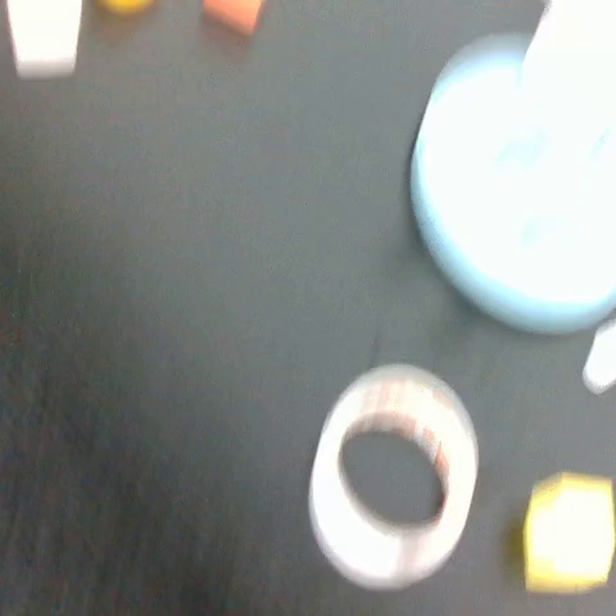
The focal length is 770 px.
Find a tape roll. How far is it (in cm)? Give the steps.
Location: (380, 555)
Opposite edges: (315, 458), (472, 497)
Span in pixels = √((472 − 315)² + (497 − 458)²) = 162 px
Actual span ≈ 10.0 cm
Depth = focal length × actual span / span in pixels = 770 × 10.0 / 162 = 47.5 cm
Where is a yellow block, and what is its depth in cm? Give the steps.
Location: (571, 519)
Opposite edges: (524, 533), (615, 533)
Span in pixels = 615 − 524 = 91 px
Actual span ≈ 5.7 cm
Depth = focal length × actual span / span in pixels = 770 × 5.7 / 91 = 48.2 cm
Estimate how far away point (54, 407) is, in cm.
42.3
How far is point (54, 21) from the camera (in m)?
0.514
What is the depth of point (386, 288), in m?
0.534
